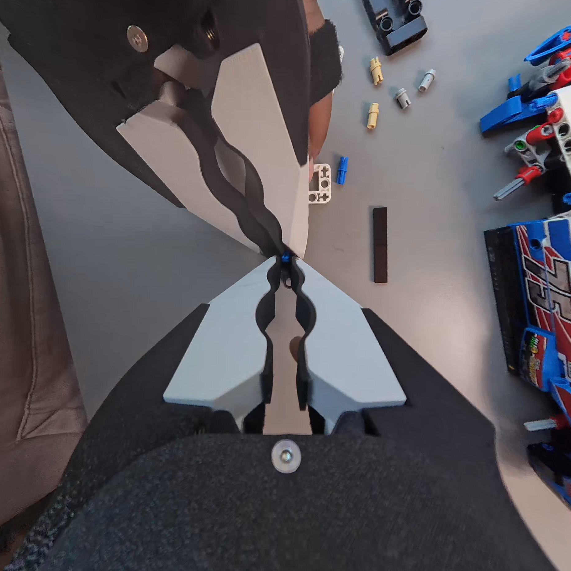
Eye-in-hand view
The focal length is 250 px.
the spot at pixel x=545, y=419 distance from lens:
6.6 in
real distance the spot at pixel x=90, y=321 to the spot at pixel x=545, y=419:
13.0 in
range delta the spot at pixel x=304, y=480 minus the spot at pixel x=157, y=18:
-0.9 in
